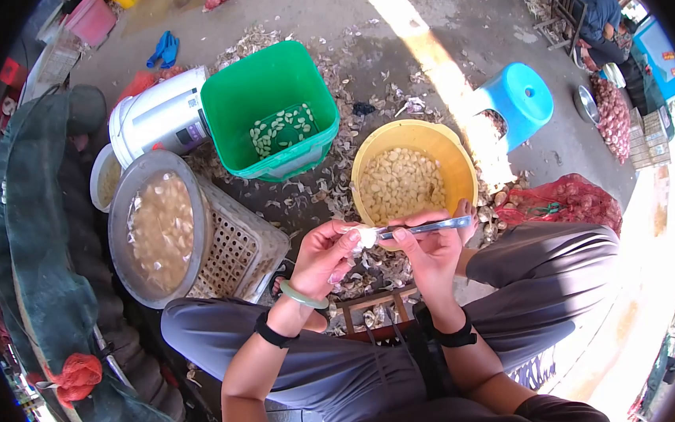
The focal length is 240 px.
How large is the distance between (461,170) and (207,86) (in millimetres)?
756

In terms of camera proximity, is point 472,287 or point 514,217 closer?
point 514,217

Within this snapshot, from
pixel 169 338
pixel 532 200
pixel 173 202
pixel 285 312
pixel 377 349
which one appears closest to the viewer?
pixel 285 312

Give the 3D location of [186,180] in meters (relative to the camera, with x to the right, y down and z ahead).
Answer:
(-0.313, -0.066, 0.434)

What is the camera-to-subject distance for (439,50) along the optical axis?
0.91 metres

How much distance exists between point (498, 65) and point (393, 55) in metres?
0.65

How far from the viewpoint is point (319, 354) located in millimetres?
422

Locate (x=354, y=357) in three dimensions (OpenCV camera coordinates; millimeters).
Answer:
(33, 295, 428)

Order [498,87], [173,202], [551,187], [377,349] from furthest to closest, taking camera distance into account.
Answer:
[498,87] → [551,187] → [173,202] → [377,349]

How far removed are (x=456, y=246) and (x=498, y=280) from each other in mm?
232

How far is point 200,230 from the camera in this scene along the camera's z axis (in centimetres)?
42.0

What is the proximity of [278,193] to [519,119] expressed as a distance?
2.954ft

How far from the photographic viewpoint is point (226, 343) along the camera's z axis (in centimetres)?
34.7

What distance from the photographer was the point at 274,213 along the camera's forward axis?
32.78 inches

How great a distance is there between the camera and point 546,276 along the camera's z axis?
0.858ft

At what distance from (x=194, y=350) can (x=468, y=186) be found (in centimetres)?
80.9

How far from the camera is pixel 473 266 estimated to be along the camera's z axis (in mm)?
458

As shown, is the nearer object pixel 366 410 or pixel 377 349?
pixel 366 410

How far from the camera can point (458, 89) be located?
2.880 ft

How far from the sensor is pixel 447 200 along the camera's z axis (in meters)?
0.78

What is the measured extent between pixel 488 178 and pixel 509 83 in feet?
1.29

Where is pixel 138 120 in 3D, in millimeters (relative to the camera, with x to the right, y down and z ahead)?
(-648, -300, 550)
